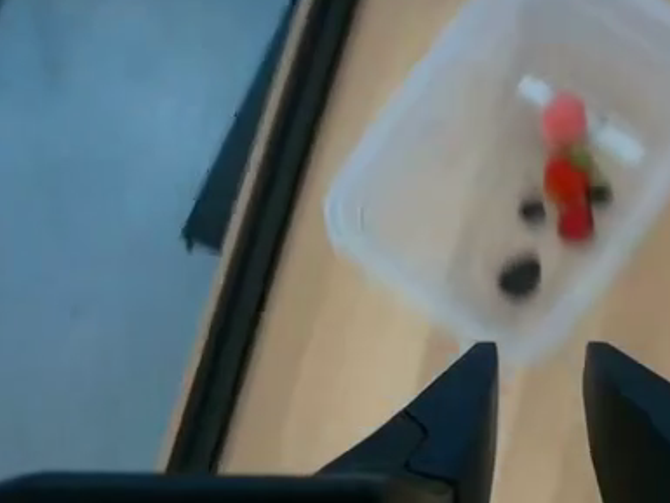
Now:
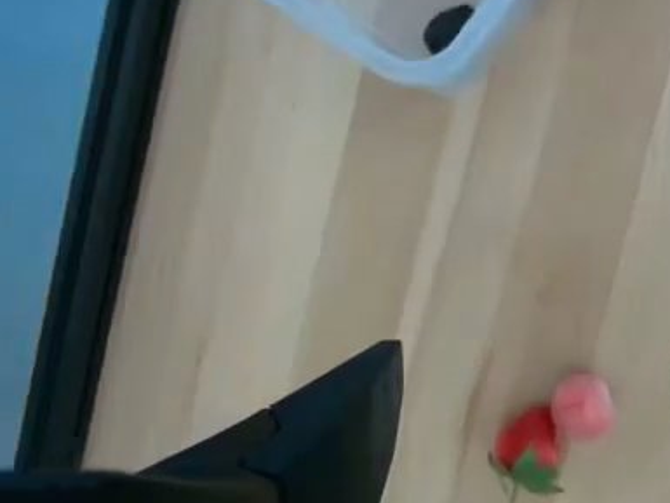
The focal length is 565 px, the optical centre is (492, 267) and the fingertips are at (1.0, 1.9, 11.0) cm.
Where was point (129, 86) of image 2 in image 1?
[247, 310]
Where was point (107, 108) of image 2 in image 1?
[227, 327]
